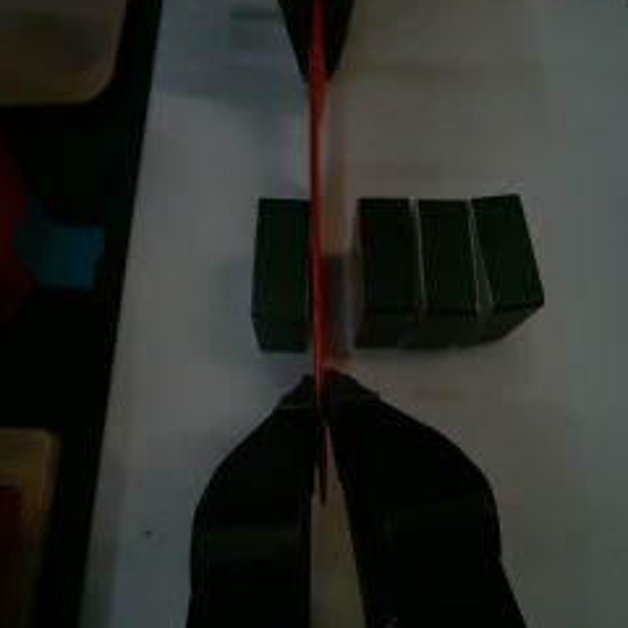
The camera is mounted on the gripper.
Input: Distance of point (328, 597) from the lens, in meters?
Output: 0.155 meters
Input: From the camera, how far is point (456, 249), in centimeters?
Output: 15.3 centimeters
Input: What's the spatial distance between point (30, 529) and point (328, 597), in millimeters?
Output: 118 millimeters
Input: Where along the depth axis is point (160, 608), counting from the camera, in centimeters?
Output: 15.3 centimeters
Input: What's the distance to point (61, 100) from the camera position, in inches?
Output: 8.1 inches
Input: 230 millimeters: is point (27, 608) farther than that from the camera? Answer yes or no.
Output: No
